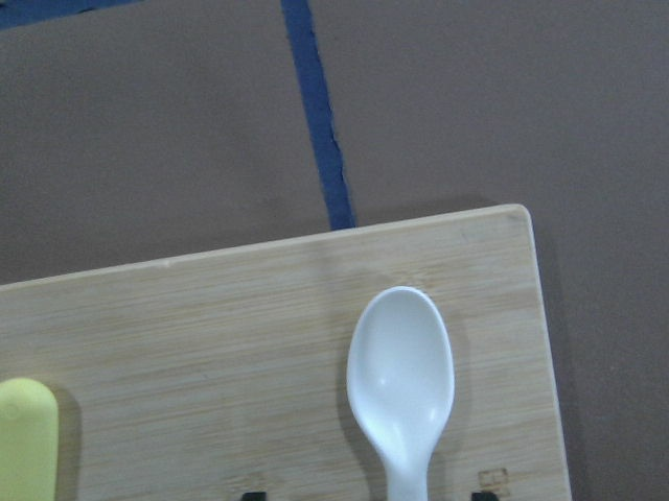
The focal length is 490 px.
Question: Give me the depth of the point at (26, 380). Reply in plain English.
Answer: Close to 15.0 cm.

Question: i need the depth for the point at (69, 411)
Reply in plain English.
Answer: Roughly 15.4 cm from the viewpoint.

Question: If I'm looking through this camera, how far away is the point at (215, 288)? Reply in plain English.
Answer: Its depth is about 15.6 cm.

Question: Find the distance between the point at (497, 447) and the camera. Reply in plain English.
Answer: I'd estimate 16.1 cm.

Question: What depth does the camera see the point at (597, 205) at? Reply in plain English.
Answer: It's 17.6 cm away.

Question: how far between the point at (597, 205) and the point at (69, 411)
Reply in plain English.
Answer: 19.3 cm or so.

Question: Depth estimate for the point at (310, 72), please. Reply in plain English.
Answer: Approximately 17.1 cm.

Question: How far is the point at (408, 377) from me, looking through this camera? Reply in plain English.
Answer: Roughly 15.1 cm from the viewpoint.

